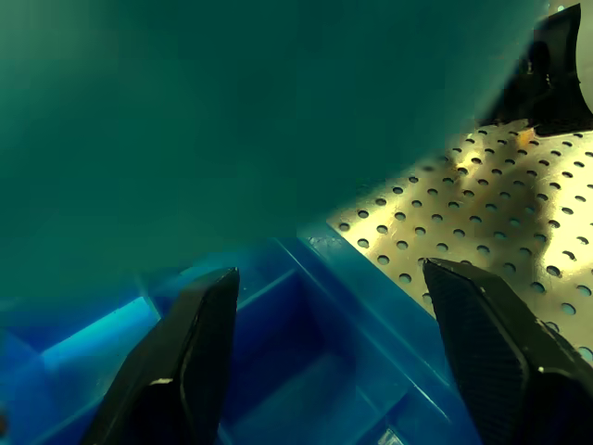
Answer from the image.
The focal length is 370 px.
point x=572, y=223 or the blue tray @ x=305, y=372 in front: The blue tray @ x=305, y=372
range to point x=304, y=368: 15 centimetres
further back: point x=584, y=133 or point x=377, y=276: Point x=584, y=133
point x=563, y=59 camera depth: 18 centimetres
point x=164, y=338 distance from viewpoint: 7 centimetres
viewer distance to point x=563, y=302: 18 centimetres
